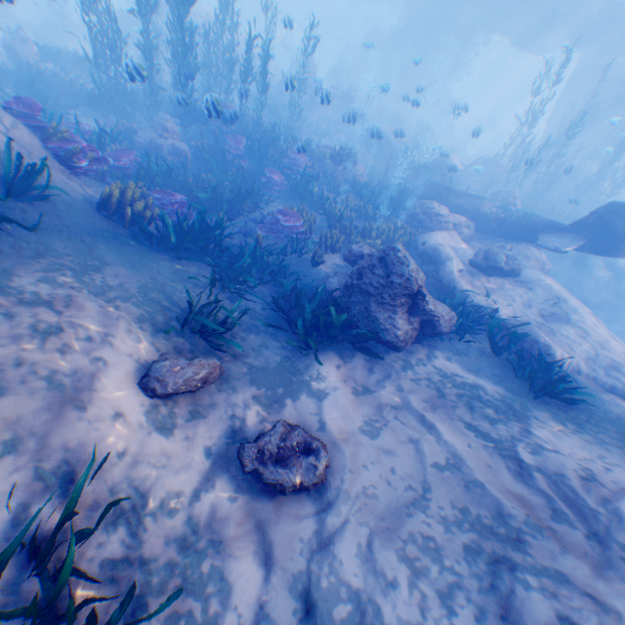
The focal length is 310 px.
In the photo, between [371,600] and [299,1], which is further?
[299,1]

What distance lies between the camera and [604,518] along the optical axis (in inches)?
149

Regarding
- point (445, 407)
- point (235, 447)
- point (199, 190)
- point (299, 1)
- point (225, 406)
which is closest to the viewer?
point (235, 447)

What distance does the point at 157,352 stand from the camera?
16.5ft

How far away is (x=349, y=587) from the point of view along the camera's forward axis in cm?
340

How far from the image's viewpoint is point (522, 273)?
1130 centimetres

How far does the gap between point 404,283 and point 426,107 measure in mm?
37486

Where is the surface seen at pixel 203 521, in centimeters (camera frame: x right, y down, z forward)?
(-132, 253, 378)

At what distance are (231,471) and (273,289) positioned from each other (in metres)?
4.74

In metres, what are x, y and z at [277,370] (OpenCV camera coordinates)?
(-0.68, 1.14, 6.14)

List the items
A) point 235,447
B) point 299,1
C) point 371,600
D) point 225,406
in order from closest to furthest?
point 371,600, point 235,447, point 225,406, point 299,1

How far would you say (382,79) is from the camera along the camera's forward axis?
3691cm

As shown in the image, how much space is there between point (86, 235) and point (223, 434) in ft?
16.5

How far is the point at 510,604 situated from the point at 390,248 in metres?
5.48

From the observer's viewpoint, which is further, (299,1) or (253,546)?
(299,1)

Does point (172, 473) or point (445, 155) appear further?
point (445, 155)

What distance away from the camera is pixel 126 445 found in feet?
12.6

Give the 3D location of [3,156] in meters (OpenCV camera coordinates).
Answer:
(-5.97, -3.01, 6.04)

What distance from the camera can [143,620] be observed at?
9.66 ft

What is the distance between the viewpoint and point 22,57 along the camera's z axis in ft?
46.8

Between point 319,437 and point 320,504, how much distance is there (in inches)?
41.4

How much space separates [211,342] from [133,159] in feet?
27.9

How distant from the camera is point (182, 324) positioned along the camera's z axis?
18.0 ft
